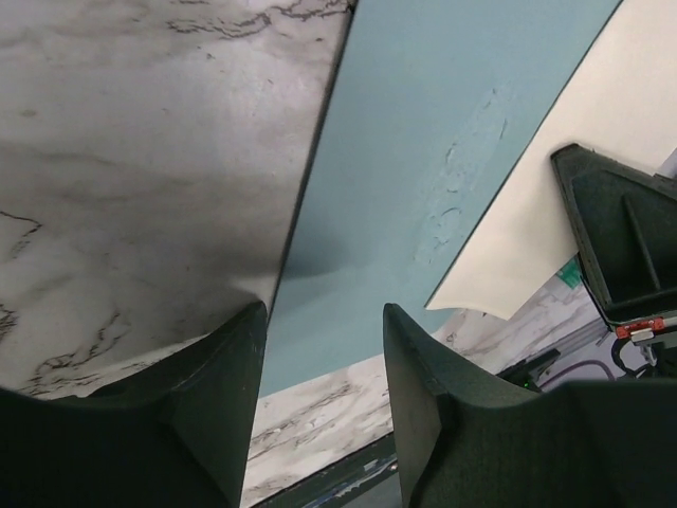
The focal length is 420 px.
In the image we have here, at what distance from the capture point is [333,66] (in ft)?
0.347

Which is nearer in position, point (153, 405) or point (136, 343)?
point (153, 405)

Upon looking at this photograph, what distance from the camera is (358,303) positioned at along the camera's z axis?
0.614 feet

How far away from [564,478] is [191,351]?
8.3 cm

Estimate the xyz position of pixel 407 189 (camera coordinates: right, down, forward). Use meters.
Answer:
(0.024, -0.026, 0.154)

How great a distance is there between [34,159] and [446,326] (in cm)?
23.7

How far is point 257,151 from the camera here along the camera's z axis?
0.109m

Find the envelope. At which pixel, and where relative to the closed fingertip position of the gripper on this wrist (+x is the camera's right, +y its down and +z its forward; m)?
[423, 159], offset (0.036, -0.054, -0.001)

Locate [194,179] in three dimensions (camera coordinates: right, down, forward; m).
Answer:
(-0.037, -0.020, 0.104)

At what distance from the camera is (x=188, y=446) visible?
0.074 meters

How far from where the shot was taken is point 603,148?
18.9 cm

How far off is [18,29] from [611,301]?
0.238m

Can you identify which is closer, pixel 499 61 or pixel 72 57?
pixel 72 57

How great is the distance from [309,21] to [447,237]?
12.2 cm

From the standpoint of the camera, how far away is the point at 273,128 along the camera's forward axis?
0.108m

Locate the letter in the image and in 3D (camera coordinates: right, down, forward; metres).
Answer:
[550, 212], at (0.107, -0.024, 0.212)

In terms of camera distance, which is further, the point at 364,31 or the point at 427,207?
the point at 427,207

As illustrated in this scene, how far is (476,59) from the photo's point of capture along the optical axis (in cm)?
13.1

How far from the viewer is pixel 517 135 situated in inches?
6.75
